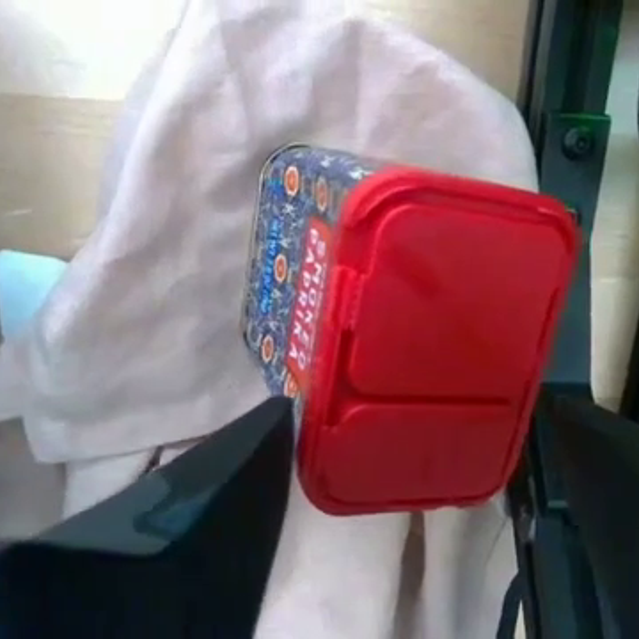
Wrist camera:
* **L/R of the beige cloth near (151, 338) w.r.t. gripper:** left
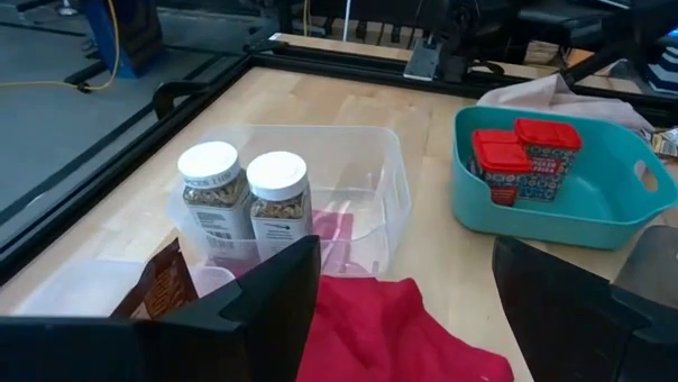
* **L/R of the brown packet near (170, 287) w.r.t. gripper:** left
